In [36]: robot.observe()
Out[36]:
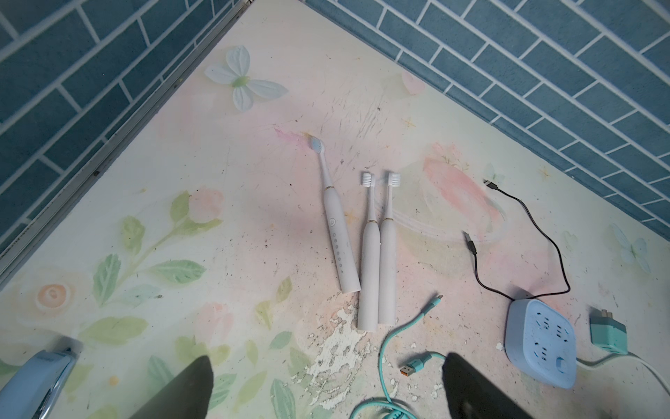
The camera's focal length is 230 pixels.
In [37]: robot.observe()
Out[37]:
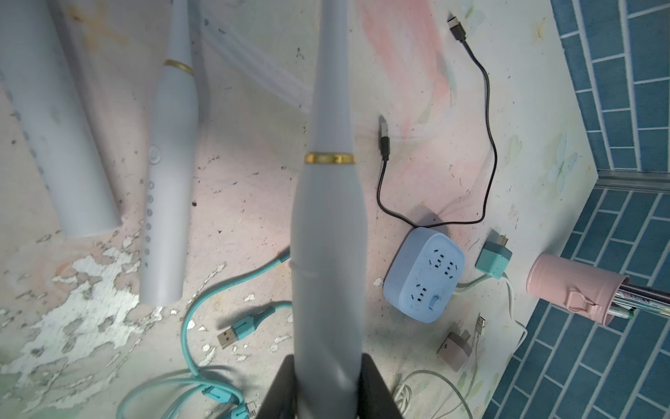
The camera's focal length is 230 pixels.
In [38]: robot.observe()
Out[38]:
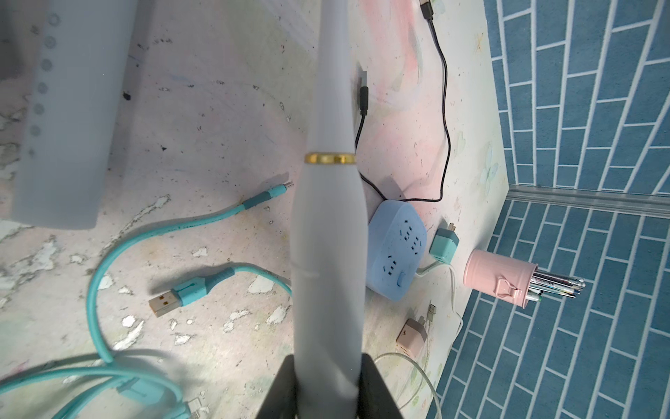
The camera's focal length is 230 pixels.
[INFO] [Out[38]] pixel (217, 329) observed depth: 17.2 cm
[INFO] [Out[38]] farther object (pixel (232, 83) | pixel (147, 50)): Pixel (232, 83)
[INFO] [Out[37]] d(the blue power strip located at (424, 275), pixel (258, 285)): 18.2 cm
